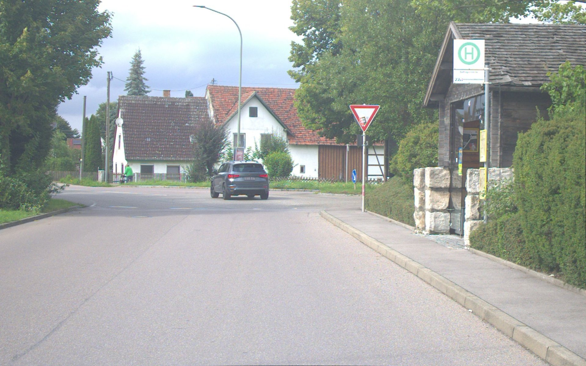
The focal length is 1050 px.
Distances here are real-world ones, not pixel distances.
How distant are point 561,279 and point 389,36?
59.0 ft

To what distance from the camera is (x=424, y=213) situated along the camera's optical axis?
2091cm

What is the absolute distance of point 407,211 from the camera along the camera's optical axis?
78.2ft

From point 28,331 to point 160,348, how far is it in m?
1.64

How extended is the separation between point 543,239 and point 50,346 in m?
6.10

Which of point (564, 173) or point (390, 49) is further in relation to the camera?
point (390, 49)

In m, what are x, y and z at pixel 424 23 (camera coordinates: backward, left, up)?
(-29.26, -3.74, 4.33)

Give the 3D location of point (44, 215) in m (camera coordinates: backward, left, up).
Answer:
(-29.25, 6.89, -1.01)

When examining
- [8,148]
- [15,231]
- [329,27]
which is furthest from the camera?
[329,27]

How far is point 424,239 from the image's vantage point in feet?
61.6

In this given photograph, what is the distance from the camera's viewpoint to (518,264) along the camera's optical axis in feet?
45.0

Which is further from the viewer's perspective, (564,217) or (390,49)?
(390,49)

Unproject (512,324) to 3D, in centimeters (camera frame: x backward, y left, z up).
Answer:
(-927, -197, -128)

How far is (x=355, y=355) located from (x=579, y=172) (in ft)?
12.6

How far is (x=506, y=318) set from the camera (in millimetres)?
9582

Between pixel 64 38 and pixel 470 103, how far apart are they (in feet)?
47.7

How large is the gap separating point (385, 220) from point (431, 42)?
18.6 feet

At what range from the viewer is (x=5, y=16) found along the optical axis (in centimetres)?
3104

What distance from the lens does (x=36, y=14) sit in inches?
1220

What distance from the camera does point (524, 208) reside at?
1466cm

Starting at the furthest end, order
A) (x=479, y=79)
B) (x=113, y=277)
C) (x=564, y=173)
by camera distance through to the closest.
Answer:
(x=479, y=79)
(x=113, y=277)
(x=564, y=173)

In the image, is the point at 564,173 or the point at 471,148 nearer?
the point at 564,173

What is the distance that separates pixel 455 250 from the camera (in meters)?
16.6
